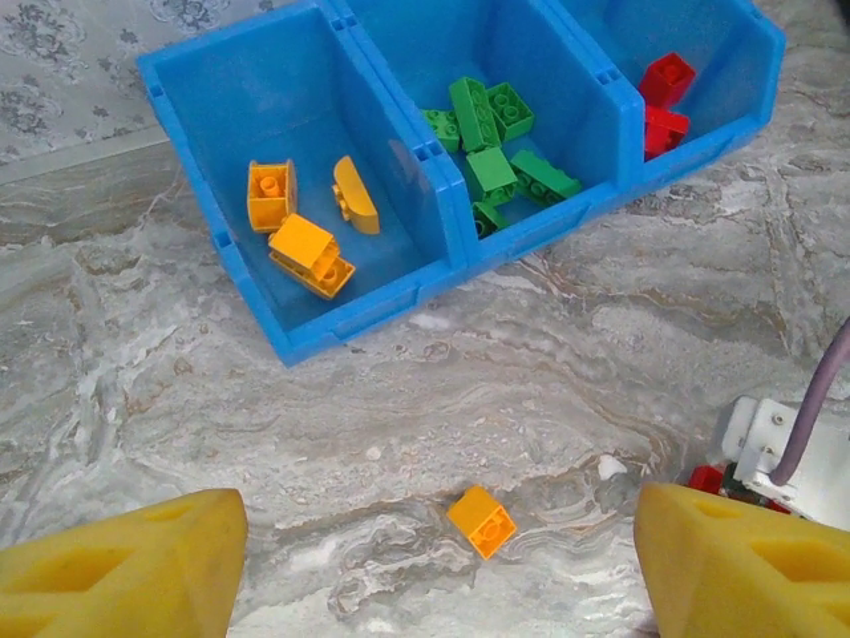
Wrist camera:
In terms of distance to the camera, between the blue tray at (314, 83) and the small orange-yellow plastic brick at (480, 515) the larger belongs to the blue tray.
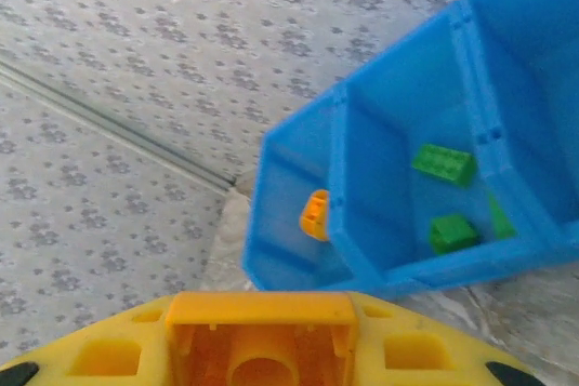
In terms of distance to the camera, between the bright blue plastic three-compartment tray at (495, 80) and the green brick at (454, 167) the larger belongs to the green brick.
